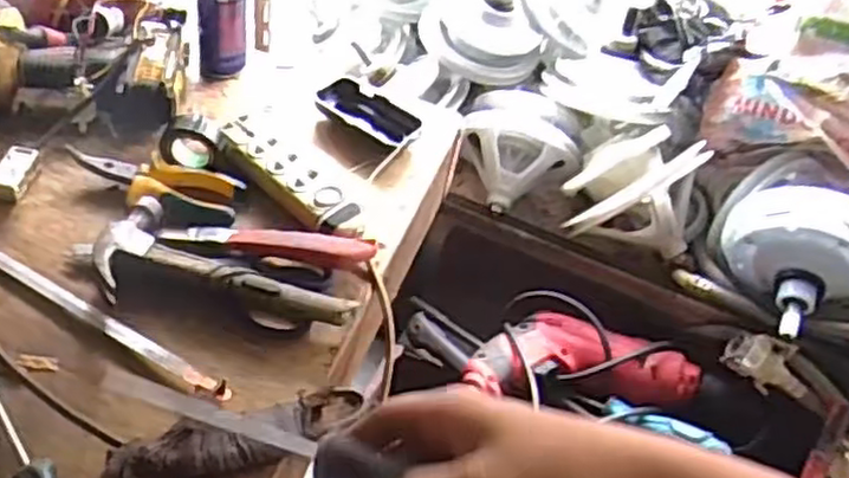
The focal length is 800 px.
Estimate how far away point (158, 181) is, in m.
0.691
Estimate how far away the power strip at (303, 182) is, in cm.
70.9
